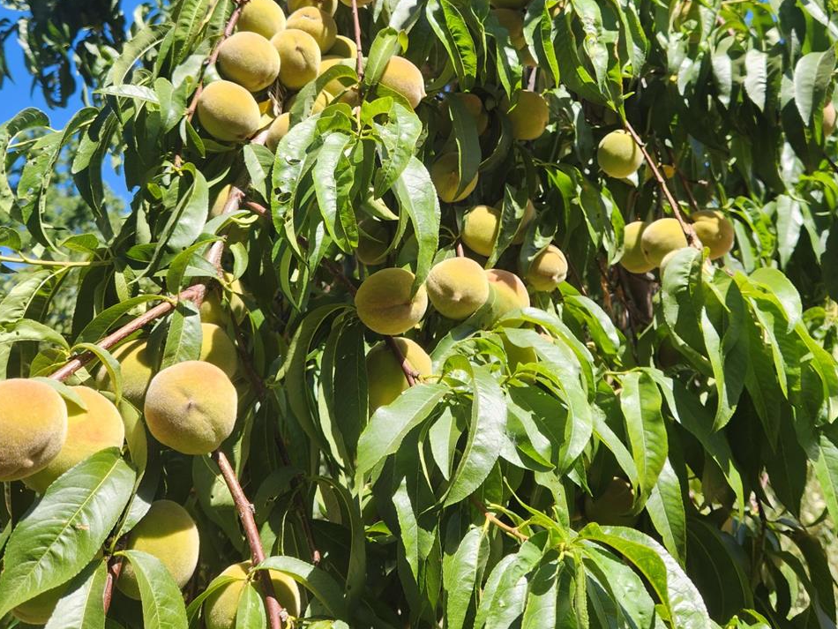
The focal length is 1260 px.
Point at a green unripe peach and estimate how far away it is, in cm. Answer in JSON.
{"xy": [82, 436], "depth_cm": 63.7}
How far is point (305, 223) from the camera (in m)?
0.72
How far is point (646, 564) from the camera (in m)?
0.59
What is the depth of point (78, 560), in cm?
58.6
